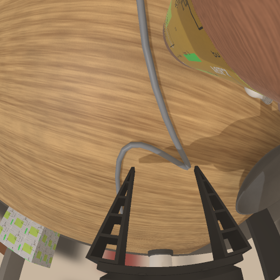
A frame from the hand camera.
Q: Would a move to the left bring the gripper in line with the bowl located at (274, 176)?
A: nope
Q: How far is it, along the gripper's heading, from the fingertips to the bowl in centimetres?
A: 1.2
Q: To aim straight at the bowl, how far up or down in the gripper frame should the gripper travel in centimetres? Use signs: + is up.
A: -4.9
